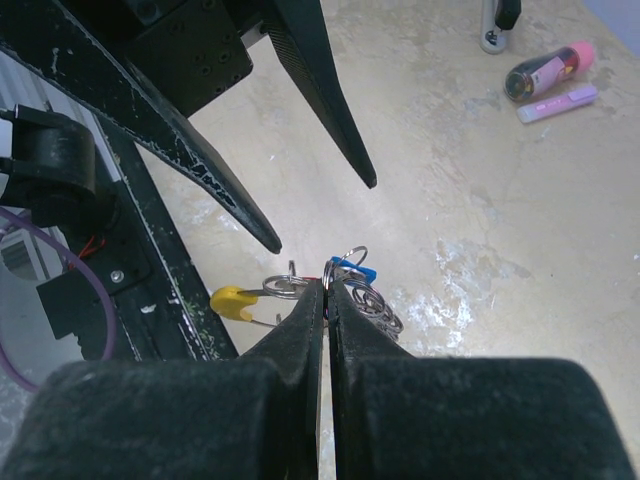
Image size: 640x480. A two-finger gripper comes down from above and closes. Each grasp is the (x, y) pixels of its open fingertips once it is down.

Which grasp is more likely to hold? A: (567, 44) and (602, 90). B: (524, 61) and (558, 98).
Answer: B

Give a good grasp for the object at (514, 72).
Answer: [[532, 53], [565, 101]]

